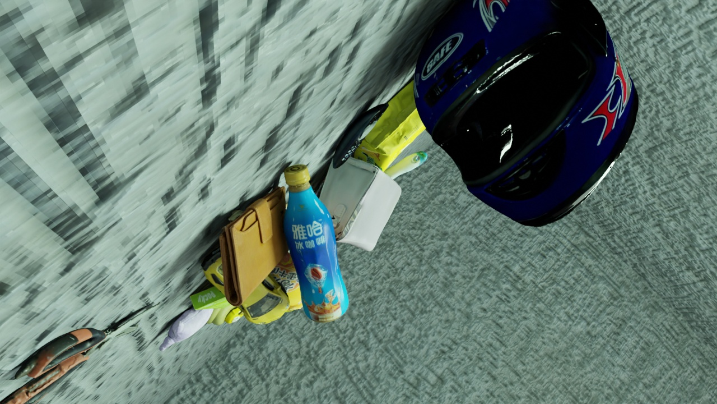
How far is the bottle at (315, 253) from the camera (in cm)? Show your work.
Edge pixels: (295, 164), (328, 322)
Actual size ≈ 21.3 cm
Apparent size = √((328 − 295)² + (322 − 164)²) = 161 px
Focal length ≈ 510 px
Depth = focal length × actual size / apparent size = 510 × 21.3 / 161 = 67.5 cm
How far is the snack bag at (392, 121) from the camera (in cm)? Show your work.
Edge pixels: (413, 94), (354, 157)
Actual size ≈ 15.6 cm
Apparent size = √((413 − 354)² + (157 − 94)²) = 86 px
Depth = focal length × actual size / apparent size = 510 × 15.6 / 86 = 92.5 cm
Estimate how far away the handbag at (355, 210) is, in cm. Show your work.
Edge pixels: (375, 165), (337, 241)
Actual size ≈ 15.1 cm
Apparent size = √((375 − 337)² + (241 − 165)²) = 85 px
Depth = focal length × actual size / apparent size = 510 × 15.1 / 85 = 90.6 cm
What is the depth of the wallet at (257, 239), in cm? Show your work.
Edge pixels: (284, 187), (232, 305)
Actual size ≈ 15.9 cm
Apparent size = √((284 − 232)² + (305 − 187)²) = 129 px
Depth = focal length × actual size / apparent size = 510 × 15.9 / 129 = 62.9 cm
